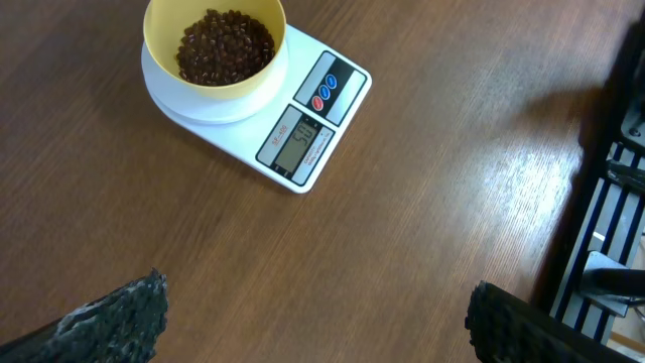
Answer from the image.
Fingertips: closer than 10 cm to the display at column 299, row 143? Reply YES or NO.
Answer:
NO
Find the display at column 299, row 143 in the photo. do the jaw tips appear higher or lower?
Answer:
lower
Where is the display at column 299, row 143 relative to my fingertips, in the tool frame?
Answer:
2.3 cm left, 3.8 cm down and 24.1 cm forward
